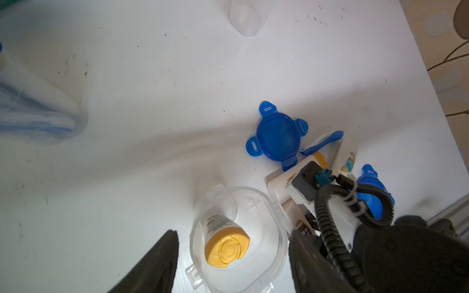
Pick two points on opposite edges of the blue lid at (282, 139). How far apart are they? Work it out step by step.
Actual size ≈ 8.6 cm
Endpoints: (257, 127), (299, 147)
Apparent size = √((299 − 257)² + (147 − 127)²) = 47 px
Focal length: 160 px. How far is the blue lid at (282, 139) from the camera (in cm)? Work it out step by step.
Depth = focal length × actual size ÷ apparent size = 160 × 8.6 ÷ 47 = 29.3 cm
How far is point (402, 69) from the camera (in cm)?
41.8
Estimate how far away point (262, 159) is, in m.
0.290
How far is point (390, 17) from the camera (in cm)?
44.0
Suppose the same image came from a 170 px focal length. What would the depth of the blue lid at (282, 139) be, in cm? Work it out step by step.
Depth = focal length × actual size ÷ apparent size = 170 × 8.6 ÷ 47 = 31.1 cm
